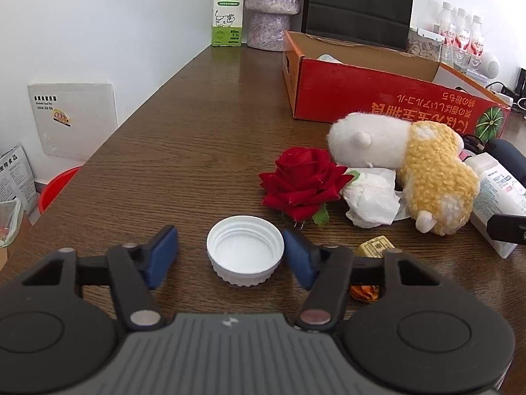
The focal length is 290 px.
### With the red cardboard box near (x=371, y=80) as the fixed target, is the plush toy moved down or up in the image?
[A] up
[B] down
[A]

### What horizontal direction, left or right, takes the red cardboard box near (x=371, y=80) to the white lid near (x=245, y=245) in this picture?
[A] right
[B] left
[B]

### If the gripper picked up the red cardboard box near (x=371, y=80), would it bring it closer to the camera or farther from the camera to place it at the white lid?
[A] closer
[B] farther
[A]

